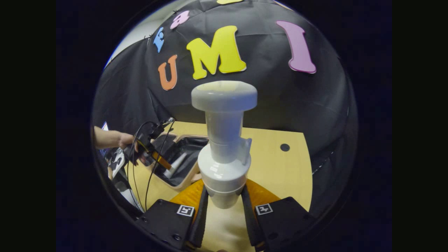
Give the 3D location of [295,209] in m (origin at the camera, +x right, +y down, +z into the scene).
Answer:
(0.056, 0.063, 0.056)

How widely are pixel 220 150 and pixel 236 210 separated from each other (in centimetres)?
39.1

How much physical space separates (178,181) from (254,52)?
2.556ft

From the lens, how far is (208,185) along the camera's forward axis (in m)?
0.093

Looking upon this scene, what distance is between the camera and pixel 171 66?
0.597 metres

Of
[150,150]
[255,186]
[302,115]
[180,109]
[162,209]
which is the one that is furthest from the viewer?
[180,109]

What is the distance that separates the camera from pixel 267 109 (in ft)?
1.944

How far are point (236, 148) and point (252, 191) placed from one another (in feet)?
0.208

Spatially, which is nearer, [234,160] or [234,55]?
[234,160]

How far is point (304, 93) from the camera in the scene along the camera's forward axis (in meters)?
0.444

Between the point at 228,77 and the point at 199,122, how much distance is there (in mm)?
451

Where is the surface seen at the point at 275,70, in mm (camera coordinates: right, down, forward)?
(262, -373, 433)

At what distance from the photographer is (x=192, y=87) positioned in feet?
2.253

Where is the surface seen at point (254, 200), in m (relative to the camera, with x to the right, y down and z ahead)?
(0.030, 0.067, 0.087)

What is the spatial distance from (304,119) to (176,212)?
0.717m

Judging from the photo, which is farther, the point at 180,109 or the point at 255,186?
the point at 180,109

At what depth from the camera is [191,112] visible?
0.822 metres

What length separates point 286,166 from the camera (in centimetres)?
43.2

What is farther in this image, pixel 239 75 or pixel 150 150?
pixel 239 75

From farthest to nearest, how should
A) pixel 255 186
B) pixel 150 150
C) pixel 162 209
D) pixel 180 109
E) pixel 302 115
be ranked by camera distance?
pixel 180 109
pixel 302 115
pixel 150 150
pixel 255 186
pixel 162 209

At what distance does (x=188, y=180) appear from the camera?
405 mm

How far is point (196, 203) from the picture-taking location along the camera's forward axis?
0.083 m

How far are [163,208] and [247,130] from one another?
66.7 cm
